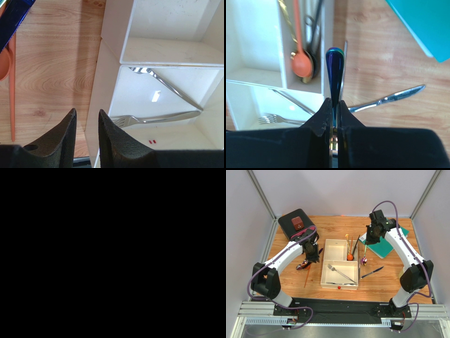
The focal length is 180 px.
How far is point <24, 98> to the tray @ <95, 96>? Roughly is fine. 4 inches
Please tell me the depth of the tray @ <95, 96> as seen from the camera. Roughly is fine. 10 inches
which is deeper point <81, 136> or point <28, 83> Point <81, 136>
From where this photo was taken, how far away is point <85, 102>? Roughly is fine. 11 inches
